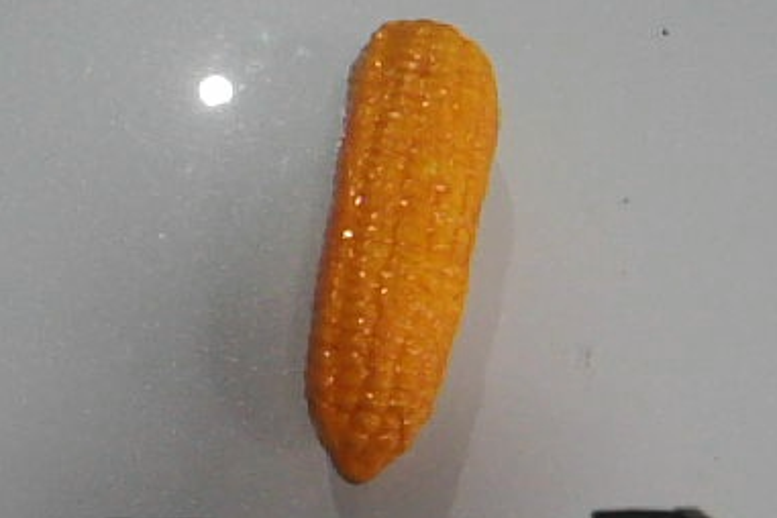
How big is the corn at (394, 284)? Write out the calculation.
Real size ~ 13.2 cm
Opposite edges: (363, 481), (436, 24)
Apparent size = sqrt((436 - 363)**2 + (481 - 24)**2) = 463 px
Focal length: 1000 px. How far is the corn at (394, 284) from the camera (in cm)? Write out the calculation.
Depth = focal length * real size / apparent size = 1000 * 13.2 / 463 = 28.5 cm
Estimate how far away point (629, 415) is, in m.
0.295
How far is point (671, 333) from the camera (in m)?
0.304
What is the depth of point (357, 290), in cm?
26.3
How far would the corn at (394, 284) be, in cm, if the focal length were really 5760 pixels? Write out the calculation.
Depth = focal length * real size / apparent size = 5760 * 13.2 / 463 = 164.2 cm
